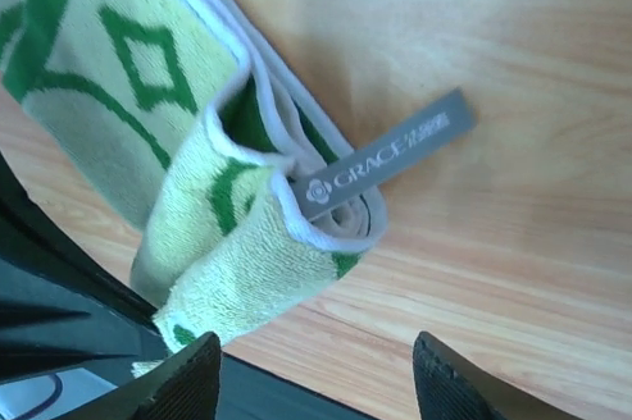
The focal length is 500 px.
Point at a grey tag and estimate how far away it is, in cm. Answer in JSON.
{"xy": [448, 118], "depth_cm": 14.5}
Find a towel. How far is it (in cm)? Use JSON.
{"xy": [140, 64], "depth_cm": 19.7}
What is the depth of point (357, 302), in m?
0.231
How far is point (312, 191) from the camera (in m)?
0.153
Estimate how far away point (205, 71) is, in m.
0.181
